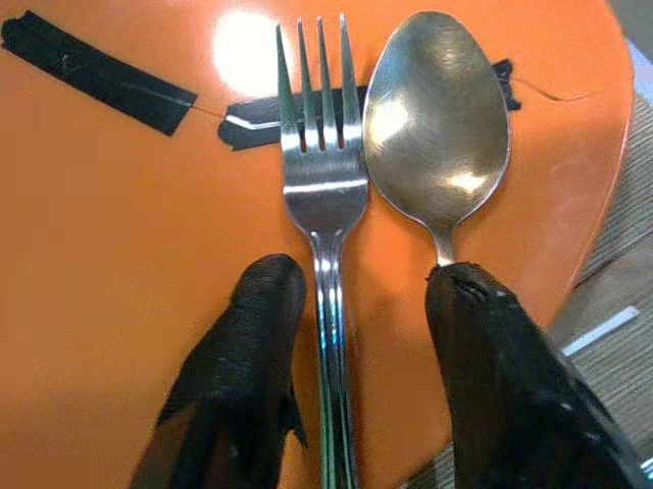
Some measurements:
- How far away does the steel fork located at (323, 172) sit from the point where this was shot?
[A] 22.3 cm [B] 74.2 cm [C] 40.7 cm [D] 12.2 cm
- [D] 12.2 cm
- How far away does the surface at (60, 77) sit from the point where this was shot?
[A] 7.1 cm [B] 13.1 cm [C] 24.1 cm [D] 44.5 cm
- [B] 13.1 cm
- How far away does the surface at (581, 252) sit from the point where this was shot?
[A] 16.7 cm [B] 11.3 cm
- [B] 11.3 cm
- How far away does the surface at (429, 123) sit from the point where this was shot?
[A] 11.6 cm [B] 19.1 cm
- [A] 11.6 cm
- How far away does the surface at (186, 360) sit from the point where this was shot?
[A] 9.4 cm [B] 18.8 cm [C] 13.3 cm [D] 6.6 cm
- [D] 6.6 cm
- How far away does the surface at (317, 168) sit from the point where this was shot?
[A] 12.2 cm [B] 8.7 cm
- [A] 12.2 cm
